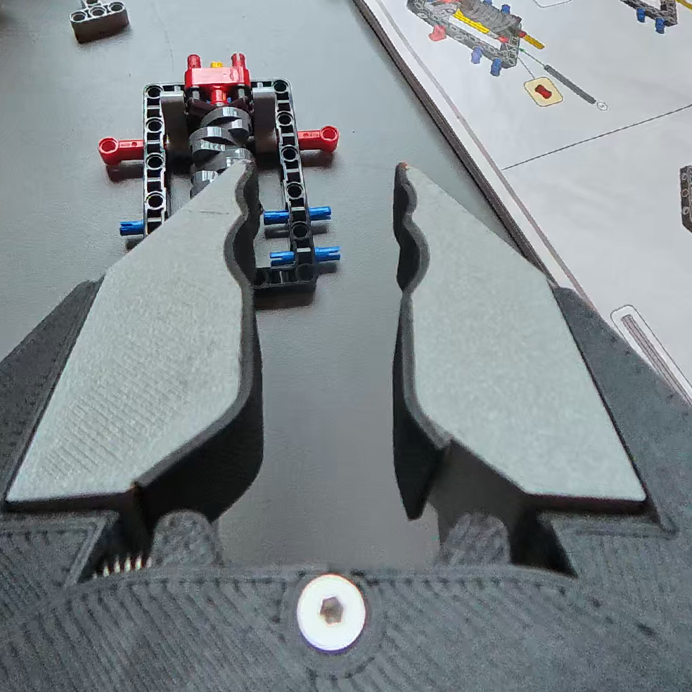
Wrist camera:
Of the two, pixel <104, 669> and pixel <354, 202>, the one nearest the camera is pixel <104, 669>.
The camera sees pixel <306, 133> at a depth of 20 cm.
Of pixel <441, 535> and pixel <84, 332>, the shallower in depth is pixel <84, 332>.
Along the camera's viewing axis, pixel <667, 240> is 21 cm out.
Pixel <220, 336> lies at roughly 8 cm from the camera.
